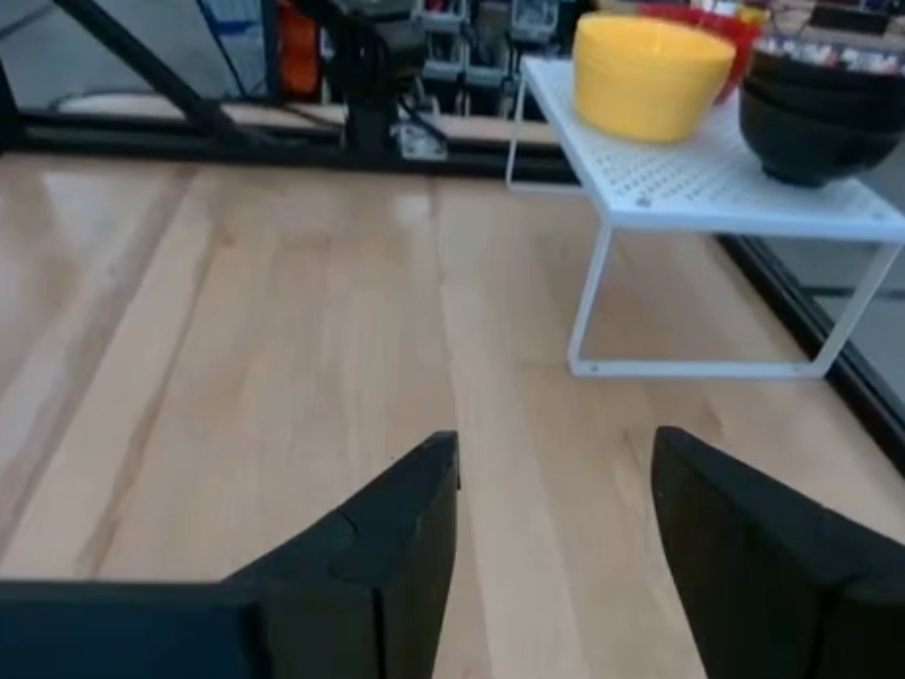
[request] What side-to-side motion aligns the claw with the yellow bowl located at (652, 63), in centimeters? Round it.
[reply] 10cm to the right
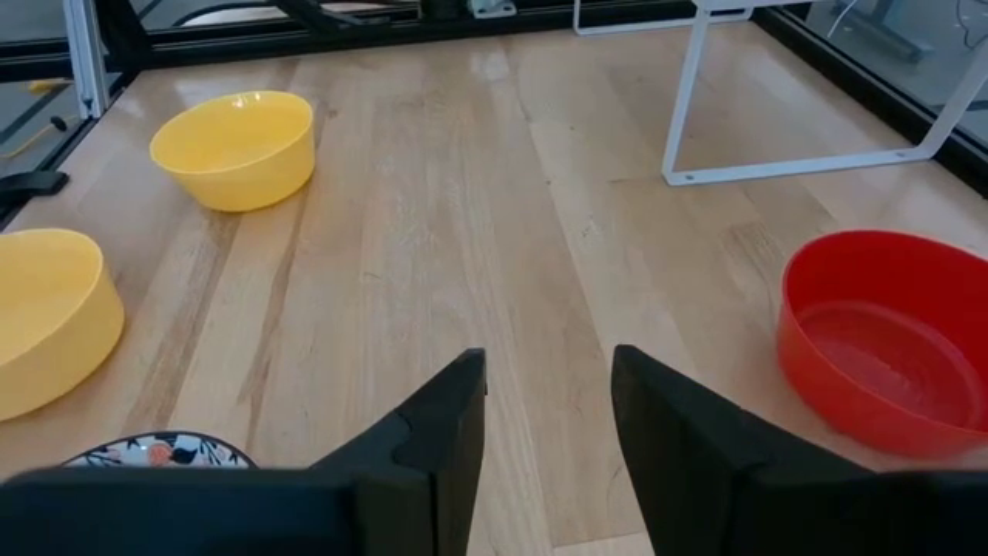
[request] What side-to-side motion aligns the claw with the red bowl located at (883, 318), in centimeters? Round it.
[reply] 21cm to the right
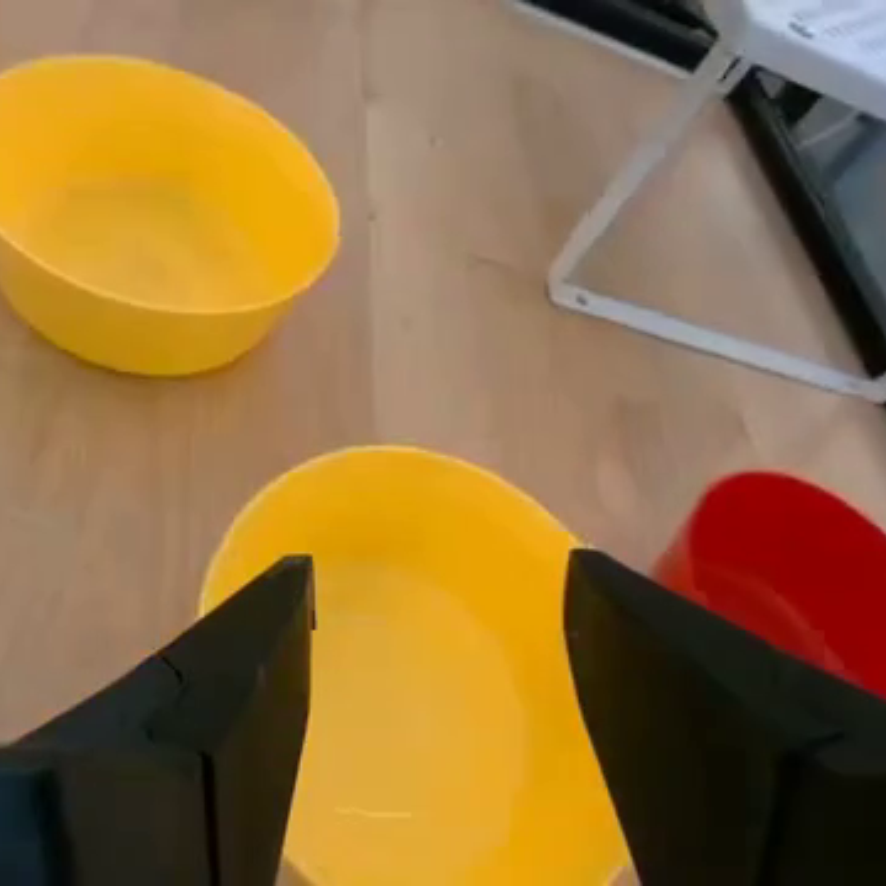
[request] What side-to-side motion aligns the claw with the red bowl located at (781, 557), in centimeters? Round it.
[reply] 15cm to the right
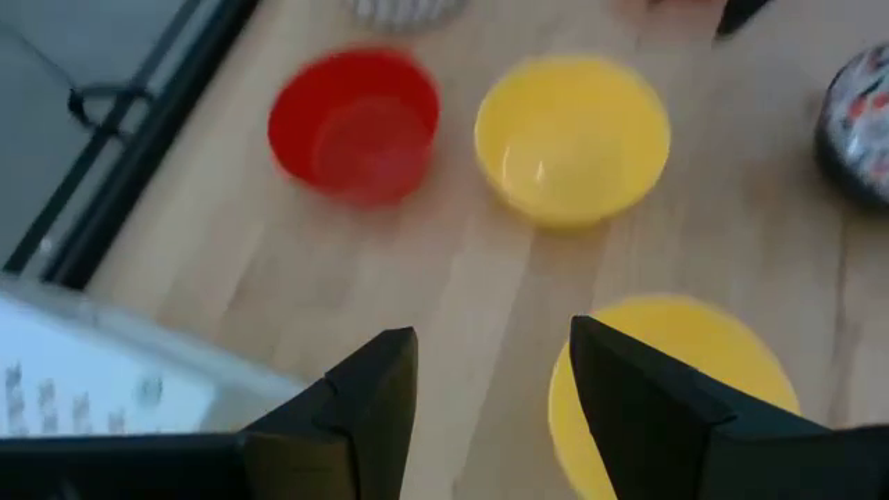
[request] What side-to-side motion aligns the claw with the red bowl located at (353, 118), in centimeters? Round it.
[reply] 9cm to the left
